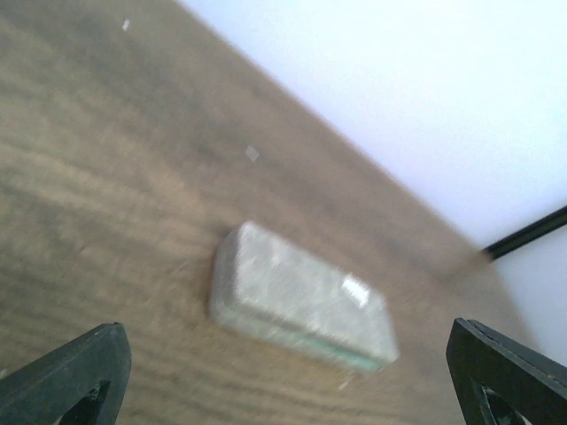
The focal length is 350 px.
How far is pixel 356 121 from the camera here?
25.27 inches

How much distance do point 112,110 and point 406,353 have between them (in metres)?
0.35

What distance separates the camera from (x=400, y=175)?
72.9cm

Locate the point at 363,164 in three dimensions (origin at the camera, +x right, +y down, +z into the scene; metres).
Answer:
(0.136, -0.091, 0.617)

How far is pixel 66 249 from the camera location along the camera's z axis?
187 mm

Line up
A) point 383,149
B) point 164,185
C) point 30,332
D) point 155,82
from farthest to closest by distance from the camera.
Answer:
point 383,149
point 155,82
point 164,185
point 30,332

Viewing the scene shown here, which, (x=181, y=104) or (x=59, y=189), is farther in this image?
(x=181, y=104)

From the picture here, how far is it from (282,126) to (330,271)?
10.22 inches

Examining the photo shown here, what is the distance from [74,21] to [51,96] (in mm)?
112

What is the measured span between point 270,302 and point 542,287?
0.83 meters

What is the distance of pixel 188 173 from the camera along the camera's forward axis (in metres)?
0.29

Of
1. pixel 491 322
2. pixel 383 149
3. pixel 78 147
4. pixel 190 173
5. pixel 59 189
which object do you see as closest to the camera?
pixel 59 189

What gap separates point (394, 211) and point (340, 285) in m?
0.34

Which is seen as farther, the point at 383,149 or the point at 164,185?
the point at 383,149

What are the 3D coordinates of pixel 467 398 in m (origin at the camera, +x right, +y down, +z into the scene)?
(0.045, 0.046, 0.087)

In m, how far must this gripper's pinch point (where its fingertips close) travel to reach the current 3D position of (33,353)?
0.13

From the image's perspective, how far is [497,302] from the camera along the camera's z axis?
0.69 m

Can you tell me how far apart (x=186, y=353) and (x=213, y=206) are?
12.4cm

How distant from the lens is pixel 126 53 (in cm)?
32.8

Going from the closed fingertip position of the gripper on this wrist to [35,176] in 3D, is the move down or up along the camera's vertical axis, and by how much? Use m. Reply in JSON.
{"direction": "up", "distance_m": 0.057}

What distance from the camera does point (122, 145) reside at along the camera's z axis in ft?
0.84

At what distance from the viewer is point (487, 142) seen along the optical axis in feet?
2.22

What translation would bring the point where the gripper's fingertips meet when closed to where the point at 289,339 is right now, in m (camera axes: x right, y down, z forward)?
(0.001, 0.051, 0.144)

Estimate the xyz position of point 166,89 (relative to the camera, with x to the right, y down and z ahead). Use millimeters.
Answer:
(-118, -123, 339)

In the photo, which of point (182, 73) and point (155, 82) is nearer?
point (155, 82)

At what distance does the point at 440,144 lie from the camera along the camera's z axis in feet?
2.23

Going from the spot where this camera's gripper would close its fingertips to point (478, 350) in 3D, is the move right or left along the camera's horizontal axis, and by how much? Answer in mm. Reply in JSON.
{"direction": "right", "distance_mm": 45}
